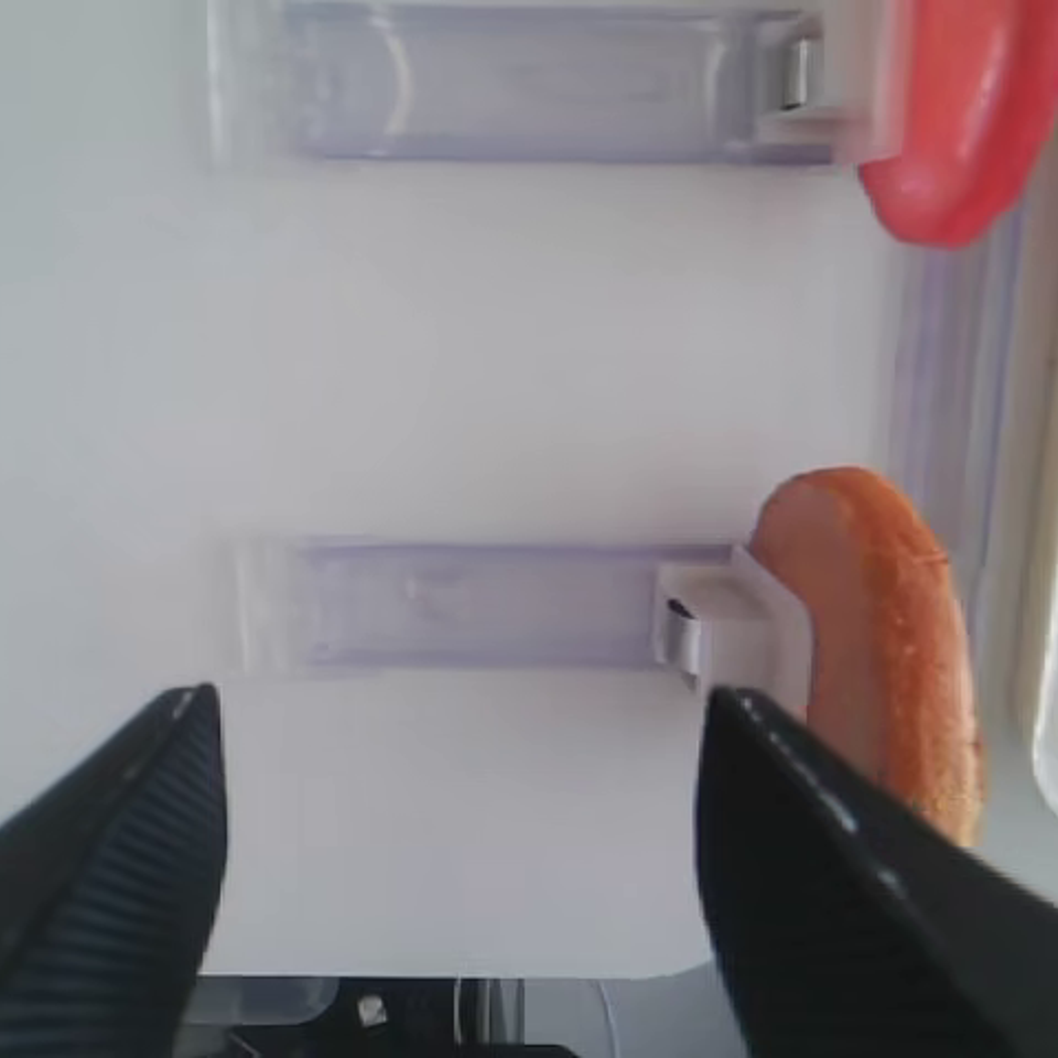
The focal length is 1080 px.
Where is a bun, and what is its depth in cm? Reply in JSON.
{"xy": [838, 534], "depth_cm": 20.4}
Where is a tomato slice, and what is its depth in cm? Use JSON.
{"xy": [995, 60], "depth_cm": 20.0}
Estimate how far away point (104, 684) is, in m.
0.285
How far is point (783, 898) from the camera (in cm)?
9.4
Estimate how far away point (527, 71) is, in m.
0.258
